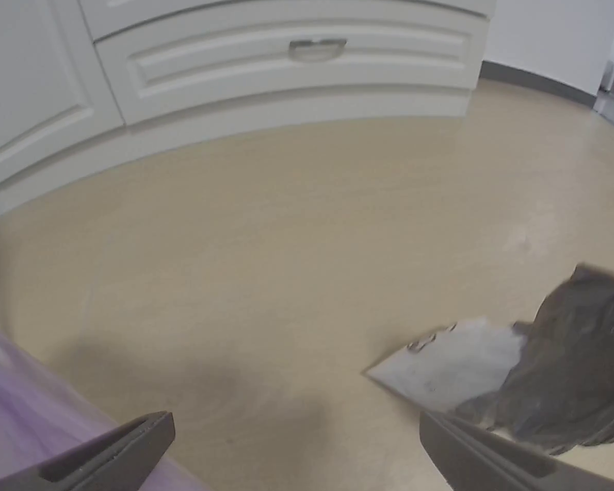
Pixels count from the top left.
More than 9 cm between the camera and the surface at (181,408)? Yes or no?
yes

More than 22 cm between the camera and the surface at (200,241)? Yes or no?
yes

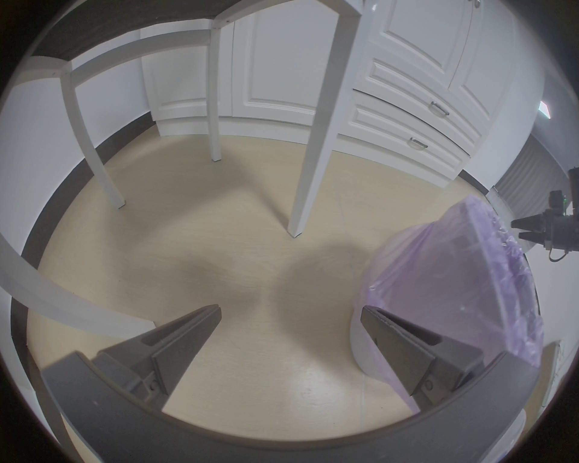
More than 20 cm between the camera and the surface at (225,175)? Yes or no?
yes

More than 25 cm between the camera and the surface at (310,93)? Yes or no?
yes

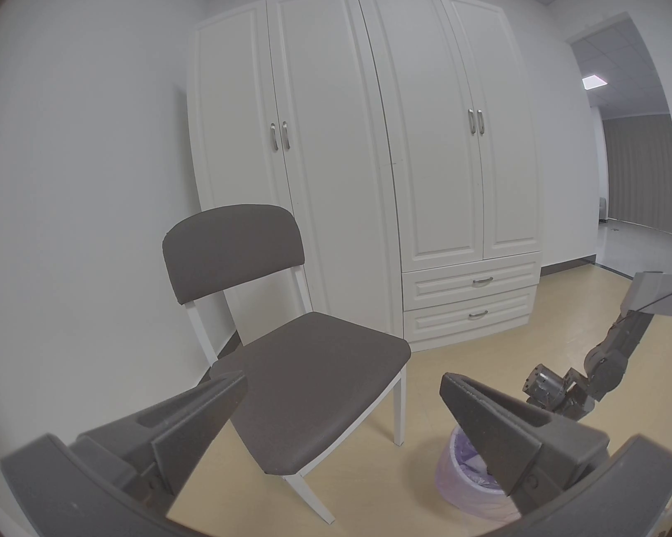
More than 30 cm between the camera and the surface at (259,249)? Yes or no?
yes

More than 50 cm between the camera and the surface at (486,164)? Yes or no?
yes

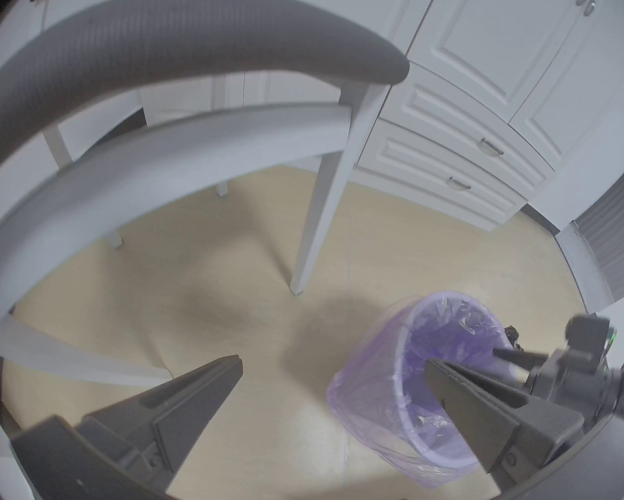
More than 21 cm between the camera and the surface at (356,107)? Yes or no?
no

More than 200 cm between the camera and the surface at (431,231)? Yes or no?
no

